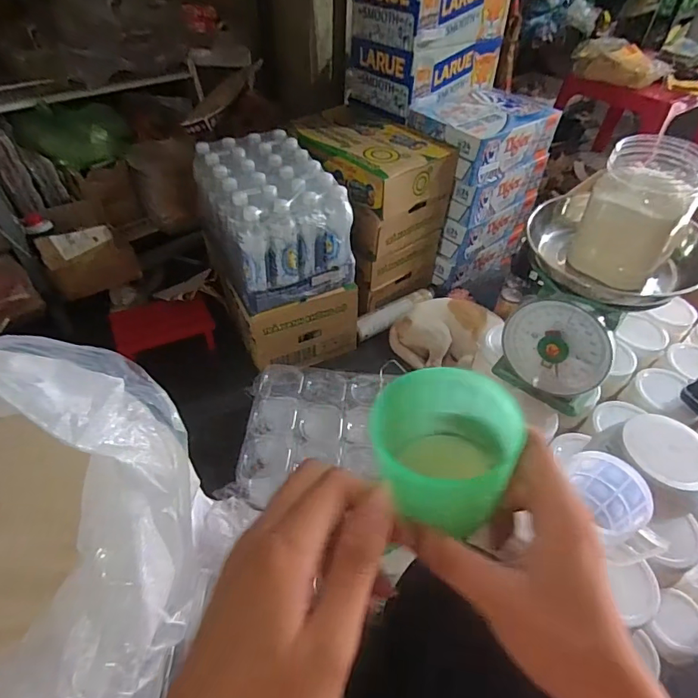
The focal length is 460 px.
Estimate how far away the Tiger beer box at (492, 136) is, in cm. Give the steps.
Endpoints: (416, 131), (550, 105)
True size ≈ 38.1 cm
Size in the image = √((550 − 416)² + (131 − 105)²) = 136 px
Depth = focal length × true size ÷ size in the image = 460 × 38.1 ÷ 136 = 128.9 cm
